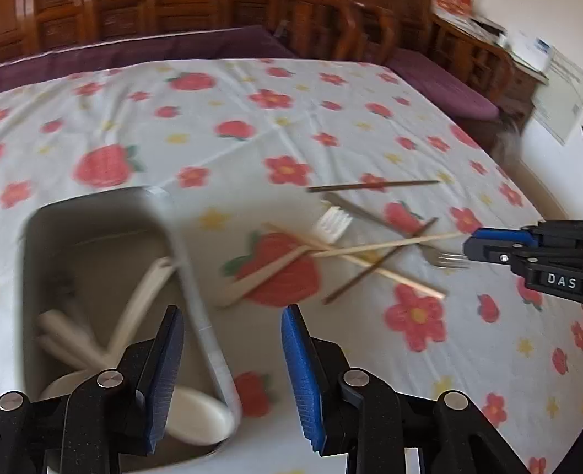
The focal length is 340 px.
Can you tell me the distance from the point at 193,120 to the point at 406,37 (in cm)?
140.4

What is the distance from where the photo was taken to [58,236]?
0.792 ft

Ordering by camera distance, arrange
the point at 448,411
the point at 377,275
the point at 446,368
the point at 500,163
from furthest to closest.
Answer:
the point at 500,163
the point at 377,275
the point at 446,368
the point at 448,411

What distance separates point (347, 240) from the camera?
339mm

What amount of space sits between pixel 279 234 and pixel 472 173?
0.371 metres

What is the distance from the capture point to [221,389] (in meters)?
0.175

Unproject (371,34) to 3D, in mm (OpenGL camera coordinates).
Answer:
(266, 603, -882)

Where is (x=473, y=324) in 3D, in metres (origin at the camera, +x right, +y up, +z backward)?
(0.188, -0.088, -0.302)

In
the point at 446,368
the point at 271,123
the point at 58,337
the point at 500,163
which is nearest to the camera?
the point at 58,337

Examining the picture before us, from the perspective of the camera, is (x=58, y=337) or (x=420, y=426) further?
(x=58, y=337)

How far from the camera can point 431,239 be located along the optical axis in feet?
1.204

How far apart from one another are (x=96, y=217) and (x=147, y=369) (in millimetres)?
223

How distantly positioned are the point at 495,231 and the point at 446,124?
0.437 m

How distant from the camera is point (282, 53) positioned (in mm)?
958

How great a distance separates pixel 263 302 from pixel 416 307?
0.146m

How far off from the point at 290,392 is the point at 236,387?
0.130ft

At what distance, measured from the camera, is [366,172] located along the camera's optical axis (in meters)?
0.423

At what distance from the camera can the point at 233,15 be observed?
1.057 m

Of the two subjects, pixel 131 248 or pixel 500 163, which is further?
pixel 500 163

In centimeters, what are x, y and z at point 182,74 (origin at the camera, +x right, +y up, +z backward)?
(-18.1, 28.5, -52.2)

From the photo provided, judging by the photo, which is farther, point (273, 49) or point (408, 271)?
point (273, 49)

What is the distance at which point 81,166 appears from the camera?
330 mm

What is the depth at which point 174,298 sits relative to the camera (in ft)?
0.843
